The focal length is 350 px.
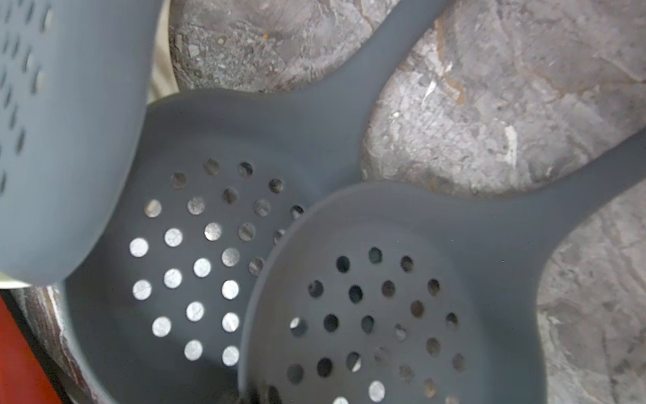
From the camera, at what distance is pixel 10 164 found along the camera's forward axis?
0.240ft

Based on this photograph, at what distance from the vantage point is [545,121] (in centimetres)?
13.8

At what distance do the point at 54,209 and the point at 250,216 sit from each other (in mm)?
64

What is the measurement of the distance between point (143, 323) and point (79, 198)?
0.176 ft

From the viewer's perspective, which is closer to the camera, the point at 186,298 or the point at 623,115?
the point at 186,298

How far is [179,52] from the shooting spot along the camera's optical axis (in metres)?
0.140

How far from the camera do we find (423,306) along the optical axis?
128 millimetres

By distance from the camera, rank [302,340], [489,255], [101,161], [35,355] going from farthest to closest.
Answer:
[35,355]
[489,255]
[302,340]
[101,161]

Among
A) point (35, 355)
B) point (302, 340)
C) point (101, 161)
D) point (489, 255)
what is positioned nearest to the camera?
point (101, 161)

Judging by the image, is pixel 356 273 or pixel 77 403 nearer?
pixel 356 273

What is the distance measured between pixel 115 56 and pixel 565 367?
17.4 centimetres

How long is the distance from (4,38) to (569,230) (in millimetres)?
182

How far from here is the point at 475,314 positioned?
5.24 inches

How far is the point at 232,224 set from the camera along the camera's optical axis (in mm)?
120

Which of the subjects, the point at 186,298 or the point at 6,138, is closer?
the point at 6,138

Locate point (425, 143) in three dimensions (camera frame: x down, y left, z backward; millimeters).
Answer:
(-20, -36, -140)

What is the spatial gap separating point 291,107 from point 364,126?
1.08 inches

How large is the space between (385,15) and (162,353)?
13.5cm

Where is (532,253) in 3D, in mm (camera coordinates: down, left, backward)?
(16, -68, -135)

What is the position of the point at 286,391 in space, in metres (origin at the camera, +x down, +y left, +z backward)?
(0.053, 0.012, -0.106)

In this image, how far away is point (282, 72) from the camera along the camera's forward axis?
139 millimetres

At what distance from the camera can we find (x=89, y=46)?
0.067 m

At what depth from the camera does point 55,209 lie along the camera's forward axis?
6.8 centimetres
